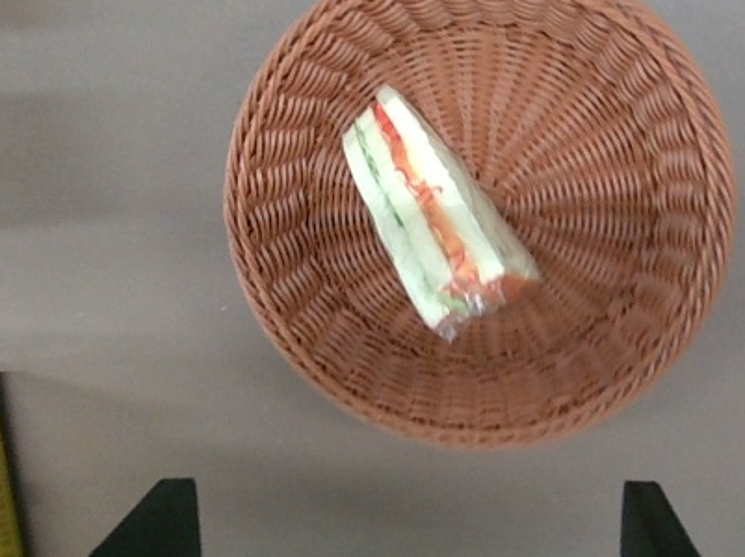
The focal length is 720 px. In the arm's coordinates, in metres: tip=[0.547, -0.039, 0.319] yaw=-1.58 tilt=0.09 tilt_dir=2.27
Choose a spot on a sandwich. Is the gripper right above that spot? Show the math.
Sandwich: pixel (430, 210)
Where the gripper would land: (467, 282)
Error right in the picture ≈ -0.021 m
Error up in the picture ≈ 0.030 m
Picture right, in the arm's axes = (cos(yaw), sin(yaw)) = (cos(-1.58), sin(-1.58)) = (-0.009, -1.000)
Picture up, in the arm's axes = (-sin(yaw), cos(yaw)) = (1.000, -0.009)
Move = error right * picture right + error up * picture up = -0.021 * (-0.009, -1.000) + 0.030 * (1.000, -0.009) = (0.030, 0.021) m
Goal = tip + move = (0.547, -0.039) + (0.030, 0.021) = (0.577, -0.018) m
Length of the move = sqrt(0.030^2 + 0.021^2) = 0.037 m
Lined up (within 0.02 m)? 0.037 >= 0.02, so no
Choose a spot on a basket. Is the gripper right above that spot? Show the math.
Basket: pixel (634, 175)
Where the gripper would land: (467, 282)
Error right in the picture ≈ 0.096 m
Error up in the picture ≈ 0.039 m
Picture right, in the arm's axes = (cos(yaw), sin(yaw)) = (cos(-1.58), sin(-1.58)) = (-0.009, -1.000)
Picture up, in the arm's axes = (-sin(yaw), cos(yaw)) = (1.000, -0.009)
Move = error right * picture right + error up * picture up = 0.096 * (-0.009, -1.000) + 0.039 * (1.000, -0.009) = (0.038, -0.096) m
Goal = tip + move = (0.547, -0.039) + (0.038, -0.096) = (0.585, -0.135) m
Length of the move = sqrt(0.038^2 + (-0.096)^2) = 0.103 m
Lined up (within 0.02 m)? 0.103 >= 0.02, so no
